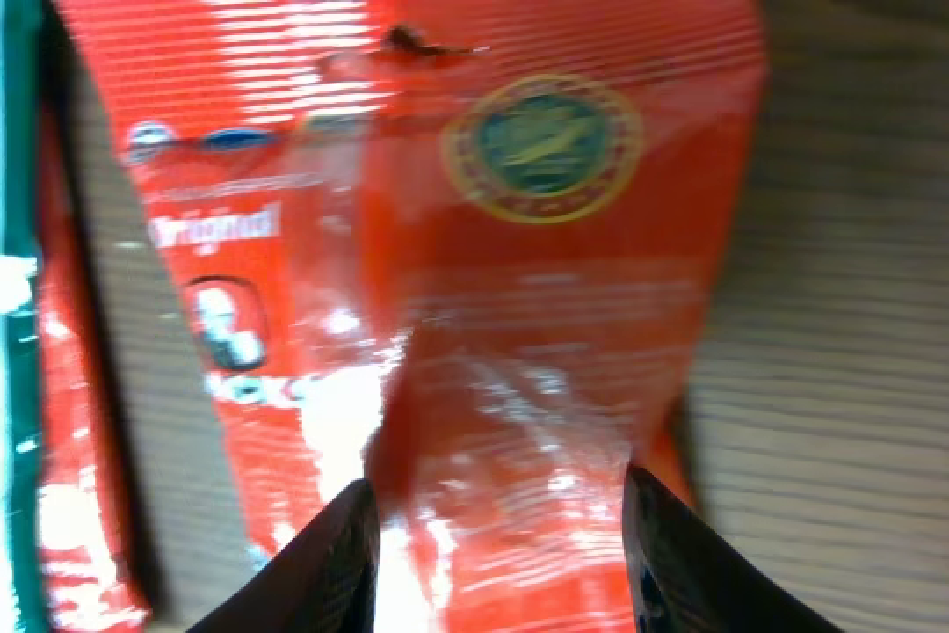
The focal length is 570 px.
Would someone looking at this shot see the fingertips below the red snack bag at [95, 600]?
no
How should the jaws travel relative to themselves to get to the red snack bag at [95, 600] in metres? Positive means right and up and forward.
[-0.097, -0.052, +0.026]
